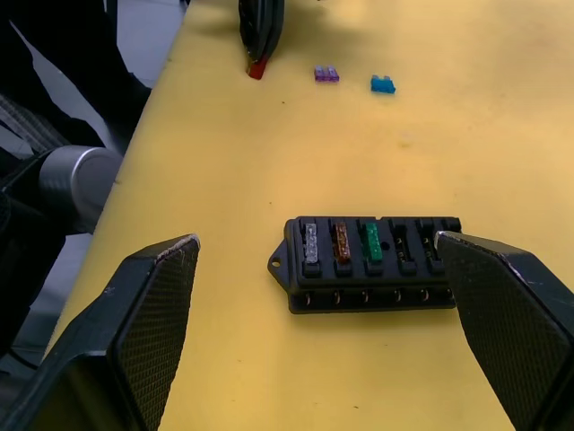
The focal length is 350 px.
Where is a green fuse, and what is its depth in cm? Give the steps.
Location: (373, 247)
Edges: (369, 222), (375, 261)
Apparent size = √((375 - 369)² + (261 - 222)²) = 39 px
Physical size ≈ 2.0 cm
Depth = focal length · physical size / apparent size = 350 · 2.0 / 39 = 17.9 cm
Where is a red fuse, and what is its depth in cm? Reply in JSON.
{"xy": [342, 240], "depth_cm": 16.9}
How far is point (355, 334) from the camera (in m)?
0.181
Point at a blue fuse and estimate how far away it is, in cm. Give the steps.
Location: (379, 84)
Edges: (370, 83), (393, 85)
Apparent size = √((393 - 370)² + (85 - 83)²) = 23 px
Physical size ≈ 1.9 cm
Depth = focal length · physical size / apparent size = 350 · 1.9 / 23 = 28.9 cm
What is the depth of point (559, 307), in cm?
6.2
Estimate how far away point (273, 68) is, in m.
0.276
